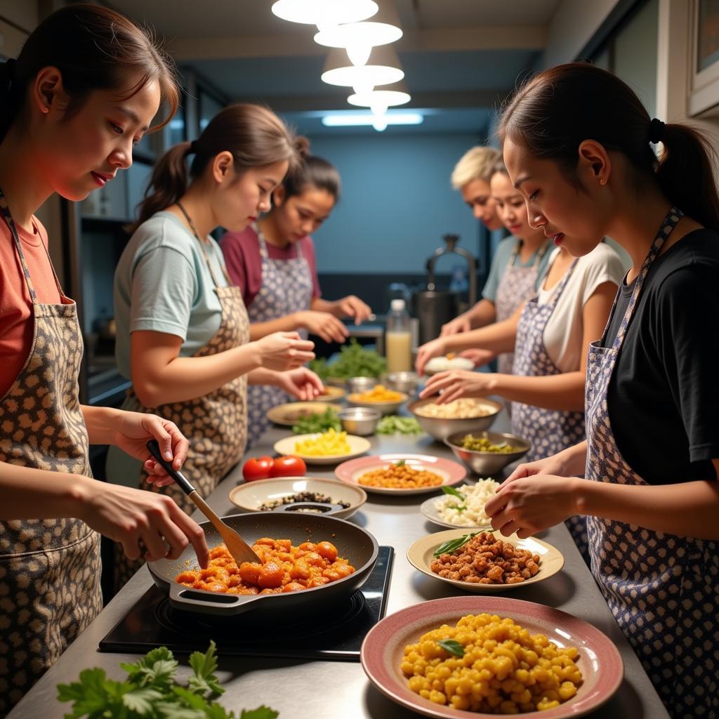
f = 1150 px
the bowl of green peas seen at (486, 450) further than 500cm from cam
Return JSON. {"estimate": false}
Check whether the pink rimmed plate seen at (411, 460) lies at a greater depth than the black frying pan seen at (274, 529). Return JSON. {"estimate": true}
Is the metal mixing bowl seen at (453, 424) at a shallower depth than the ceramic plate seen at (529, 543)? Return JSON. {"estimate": false}
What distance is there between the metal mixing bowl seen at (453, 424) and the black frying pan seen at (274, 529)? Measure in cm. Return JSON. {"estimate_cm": 70.7}
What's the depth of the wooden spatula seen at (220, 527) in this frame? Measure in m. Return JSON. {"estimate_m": 1.660}
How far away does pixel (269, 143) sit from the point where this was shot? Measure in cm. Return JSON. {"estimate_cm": 235.1}
